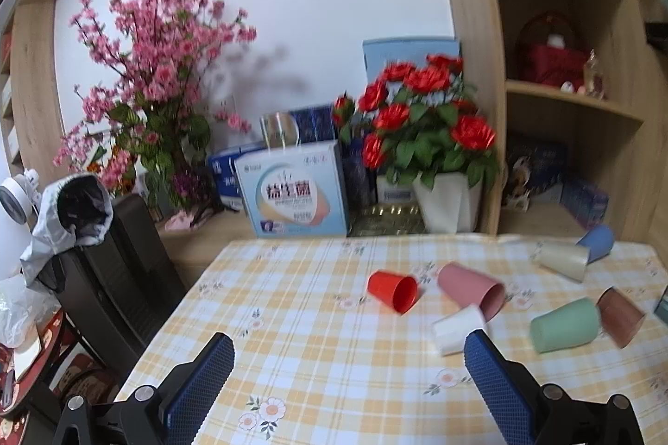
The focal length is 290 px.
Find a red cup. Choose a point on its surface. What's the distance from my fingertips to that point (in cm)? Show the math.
Where the fingertips would meet: pixel (346, 325), depth ≈ 13.1 cm
Red cup: pixel (393, 291), depth ≈ 42.2 cm
Forward = object depth − fingertip depth = 42.2 − 13.1 = 29.1 cm
Right of the fingertips ≈ 7.0 cm
Down from the fingertips ≈ 2.5 cm
Distance = √(forward² + right² + down²) = √(29.1² + 7.0² + 2.5²) = 30.0 cm
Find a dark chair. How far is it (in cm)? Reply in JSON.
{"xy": [118, 268], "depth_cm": 56.1}
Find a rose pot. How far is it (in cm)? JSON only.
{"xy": [447, 208], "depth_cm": 57.6}
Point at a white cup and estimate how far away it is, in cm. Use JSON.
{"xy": [458, 330], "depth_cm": 35.1}
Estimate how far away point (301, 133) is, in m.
0.722
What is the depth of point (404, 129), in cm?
45.3
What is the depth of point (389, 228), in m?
0.738
